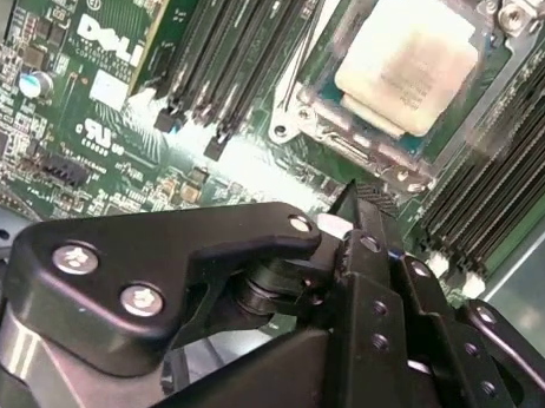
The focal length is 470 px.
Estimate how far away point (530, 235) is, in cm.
21.3
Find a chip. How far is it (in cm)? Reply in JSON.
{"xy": [411, 58], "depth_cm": 17.2}
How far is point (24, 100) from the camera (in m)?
0.189
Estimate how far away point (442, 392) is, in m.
0.090
